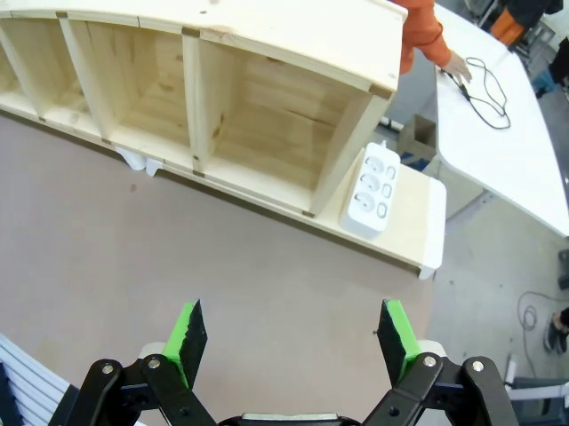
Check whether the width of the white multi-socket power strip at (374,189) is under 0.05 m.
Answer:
No
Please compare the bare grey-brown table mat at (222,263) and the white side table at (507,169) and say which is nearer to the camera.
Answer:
bare grey-brown table mat
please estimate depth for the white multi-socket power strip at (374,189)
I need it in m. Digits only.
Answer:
0.529
